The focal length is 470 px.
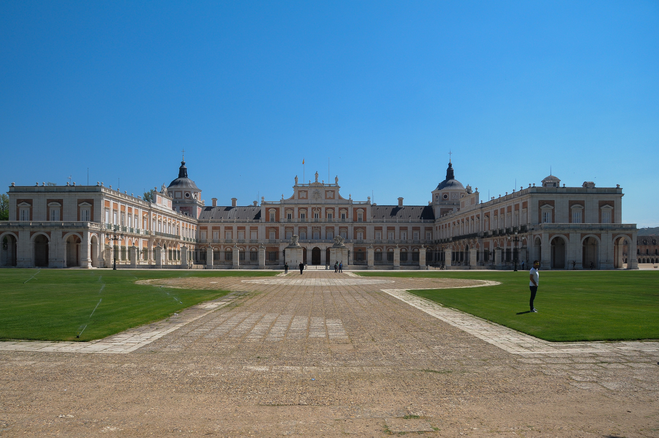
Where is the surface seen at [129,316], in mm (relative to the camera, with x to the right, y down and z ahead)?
(-5112, 2486, 12008)

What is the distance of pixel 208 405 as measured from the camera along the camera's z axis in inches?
222

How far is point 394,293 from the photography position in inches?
798

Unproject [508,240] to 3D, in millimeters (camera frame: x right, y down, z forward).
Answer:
(21558, 2618, 56844)

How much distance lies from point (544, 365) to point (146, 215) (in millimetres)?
63415

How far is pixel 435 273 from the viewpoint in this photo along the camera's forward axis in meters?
41.6

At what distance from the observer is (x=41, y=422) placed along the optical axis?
16.8 ft

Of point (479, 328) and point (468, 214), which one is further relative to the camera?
point (468, 214)

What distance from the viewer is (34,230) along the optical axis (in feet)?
165

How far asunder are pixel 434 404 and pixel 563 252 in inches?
2104

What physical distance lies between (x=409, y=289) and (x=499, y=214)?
4268 cm

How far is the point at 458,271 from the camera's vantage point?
161 ft

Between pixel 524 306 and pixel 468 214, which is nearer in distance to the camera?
pixel 524 306

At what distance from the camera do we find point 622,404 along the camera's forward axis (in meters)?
5.68

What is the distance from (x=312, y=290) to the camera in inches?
870

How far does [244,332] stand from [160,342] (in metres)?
1.79

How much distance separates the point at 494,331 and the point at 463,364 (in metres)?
3.20

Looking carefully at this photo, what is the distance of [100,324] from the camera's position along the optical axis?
35.0ft

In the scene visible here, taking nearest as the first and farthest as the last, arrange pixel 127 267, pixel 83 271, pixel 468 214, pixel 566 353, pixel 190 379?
pixel 190 379 < pixel 566 353 < pixel 83 271 < pixel 127 267 < pixel 468 214

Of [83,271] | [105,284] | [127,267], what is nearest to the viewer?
[105,284]

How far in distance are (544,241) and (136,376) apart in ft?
164

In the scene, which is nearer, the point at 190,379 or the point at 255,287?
the point at 190,379

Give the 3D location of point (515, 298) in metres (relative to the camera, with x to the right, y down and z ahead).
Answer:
(6.65, 2.85, 16.84)
